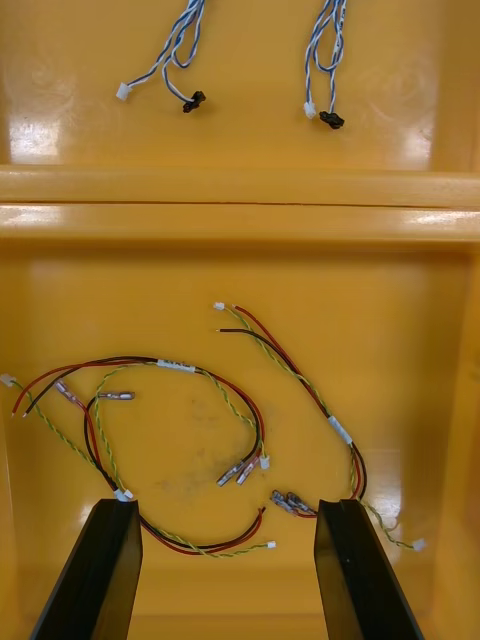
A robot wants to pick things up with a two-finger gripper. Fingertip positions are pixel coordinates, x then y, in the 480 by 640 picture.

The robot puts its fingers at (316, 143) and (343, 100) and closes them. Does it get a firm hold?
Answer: Yes

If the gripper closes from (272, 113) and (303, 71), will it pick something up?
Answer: No

